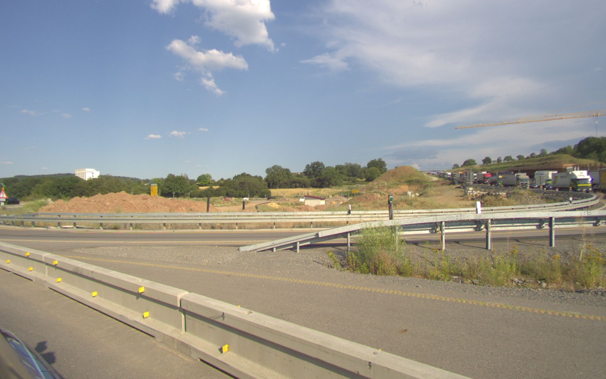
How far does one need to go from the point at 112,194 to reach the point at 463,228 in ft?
180

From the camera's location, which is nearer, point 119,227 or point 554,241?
point 554,241

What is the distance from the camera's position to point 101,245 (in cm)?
1086

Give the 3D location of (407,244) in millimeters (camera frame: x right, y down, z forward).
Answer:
(2514, 1293, 8063)

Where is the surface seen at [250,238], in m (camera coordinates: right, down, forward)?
(-2.16, 1.95, 13.61)

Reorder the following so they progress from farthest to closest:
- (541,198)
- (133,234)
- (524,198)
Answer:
(541,198) > (524,198) > (133,234)

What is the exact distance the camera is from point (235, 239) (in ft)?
42.5

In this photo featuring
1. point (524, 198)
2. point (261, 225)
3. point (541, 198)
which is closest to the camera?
point (261, 225)

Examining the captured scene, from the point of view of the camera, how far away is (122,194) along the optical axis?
53.4 metres

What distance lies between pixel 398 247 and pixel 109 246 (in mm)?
8744

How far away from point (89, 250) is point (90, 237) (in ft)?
19.3

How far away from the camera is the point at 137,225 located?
20.0 meters

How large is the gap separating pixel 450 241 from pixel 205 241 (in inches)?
328

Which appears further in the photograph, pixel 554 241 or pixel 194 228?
pixel 194 228

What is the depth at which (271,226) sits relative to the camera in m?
19.5

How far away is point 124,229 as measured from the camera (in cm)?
1891

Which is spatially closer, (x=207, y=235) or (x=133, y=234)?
(x=207, y=235)

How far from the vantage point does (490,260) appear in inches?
349

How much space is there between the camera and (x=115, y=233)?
55.2 feet

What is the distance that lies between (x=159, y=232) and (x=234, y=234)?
4349 mm

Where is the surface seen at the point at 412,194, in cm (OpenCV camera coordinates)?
(1448, 60, 4424)

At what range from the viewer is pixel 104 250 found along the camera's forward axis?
962cm

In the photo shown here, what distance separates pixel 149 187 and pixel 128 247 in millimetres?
73919
